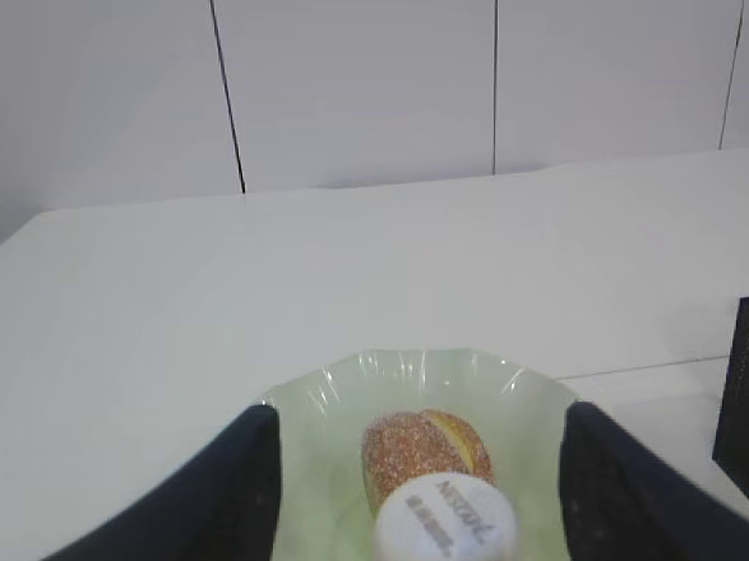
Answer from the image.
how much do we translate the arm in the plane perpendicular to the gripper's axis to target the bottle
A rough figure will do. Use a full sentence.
Lining the jaws up with the bottle requires a translation of 6 millimeters right and 24 millimeters down.
